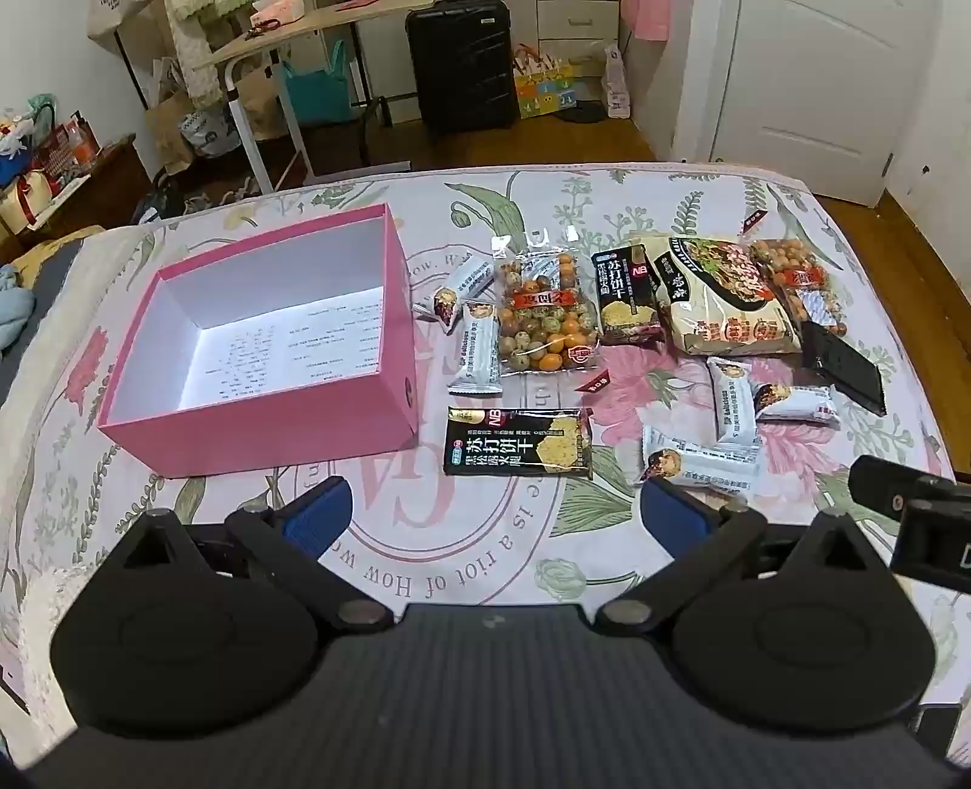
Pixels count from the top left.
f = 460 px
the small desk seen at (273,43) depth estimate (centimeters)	75.6
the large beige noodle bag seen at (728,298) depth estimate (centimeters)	39.0
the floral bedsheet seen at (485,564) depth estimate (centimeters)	32.2
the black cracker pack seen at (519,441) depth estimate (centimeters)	36.0
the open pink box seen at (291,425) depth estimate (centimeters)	32.3
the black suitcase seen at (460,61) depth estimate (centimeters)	134.0
